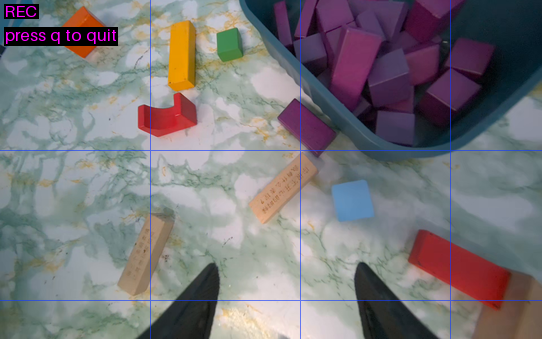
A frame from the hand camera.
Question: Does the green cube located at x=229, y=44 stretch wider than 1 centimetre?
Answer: Yes.

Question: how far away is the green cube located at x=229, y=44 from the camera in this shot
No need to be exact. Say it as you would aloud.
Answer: Twenty-four centimetres.

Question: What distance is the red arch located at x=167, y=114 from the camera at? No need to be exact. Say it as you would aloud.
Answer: Twenty-three centimetres.

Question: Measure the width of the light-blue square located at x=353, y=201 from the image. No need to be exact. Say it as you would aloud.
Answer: Three centimetres.

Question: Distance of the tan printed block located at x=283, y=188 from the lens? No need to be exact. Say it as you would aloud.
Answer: Nineteen centimetres.

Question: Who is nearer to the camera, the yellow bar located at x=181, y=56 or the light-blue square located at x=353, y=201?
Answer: The light-blue square.

